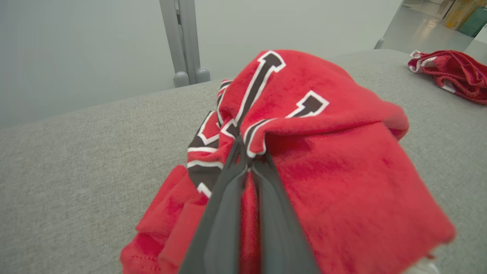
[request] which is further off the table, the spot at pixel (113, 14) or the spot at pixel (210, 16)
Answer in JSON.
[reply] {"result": "spot at pixel (113, 14)"}
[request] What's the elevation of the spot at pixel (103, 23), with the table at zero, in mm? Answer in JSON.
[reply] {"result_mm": 22}
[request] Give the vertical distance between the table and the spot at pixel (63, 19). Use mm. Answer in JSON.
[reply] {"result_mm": 38}
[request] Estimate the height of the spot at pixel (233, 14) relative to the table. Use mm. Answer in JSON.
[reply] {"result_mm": 19}
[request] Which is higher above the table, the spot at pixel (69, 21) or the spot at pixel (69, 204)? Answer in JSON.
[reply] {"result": "spot at pixel (69, 21)"}
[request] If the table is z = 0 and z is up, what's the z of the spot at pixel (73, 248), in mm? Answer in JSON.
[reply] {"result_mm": 0}
